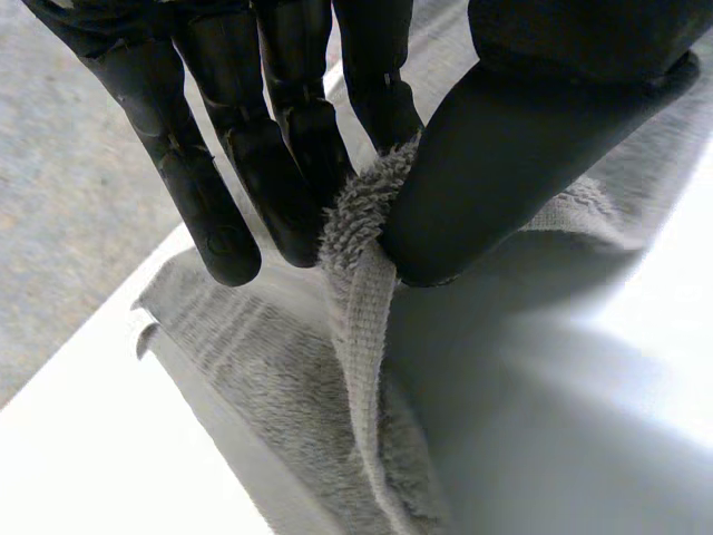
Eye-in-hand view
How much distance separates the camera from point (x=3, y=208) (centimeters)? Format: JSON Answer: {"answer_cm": 48.8}
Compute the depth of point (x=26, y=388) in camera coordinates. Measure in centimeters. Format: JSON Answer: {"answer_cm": 49.9}
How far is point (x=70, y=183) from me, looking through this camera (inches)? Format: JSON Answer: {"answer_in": 20.4}
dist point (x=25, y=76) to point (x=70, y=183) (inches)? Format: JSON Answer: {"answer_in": 4.7}
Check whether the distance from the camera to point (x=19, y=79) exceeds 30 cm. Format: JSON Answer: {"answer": true}
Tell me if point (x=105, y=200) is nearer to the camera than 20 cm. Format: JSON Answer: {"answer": false}
